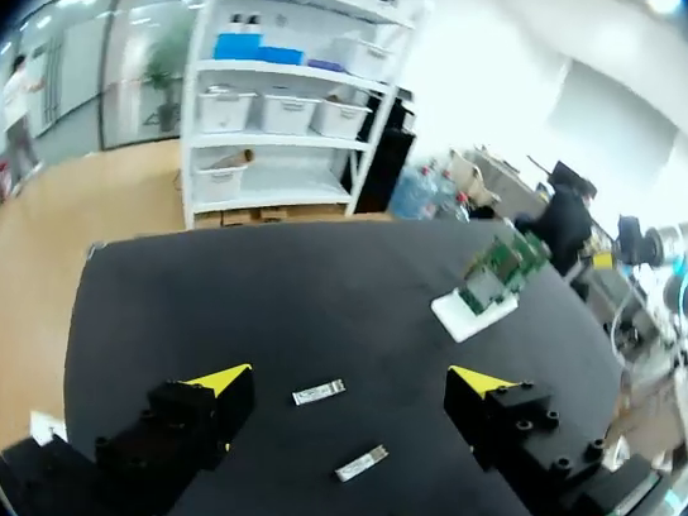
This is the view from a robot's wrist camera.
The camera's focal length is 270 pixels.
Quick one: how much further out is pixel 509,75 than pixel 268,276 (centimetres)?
164 centimeters
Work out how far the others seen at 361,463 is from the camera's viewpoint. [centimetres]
20 centimeters
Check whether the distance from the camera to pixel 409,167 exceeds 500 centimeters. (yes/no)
no
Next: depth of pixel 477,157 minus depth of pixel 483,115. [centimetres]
42 centimeters
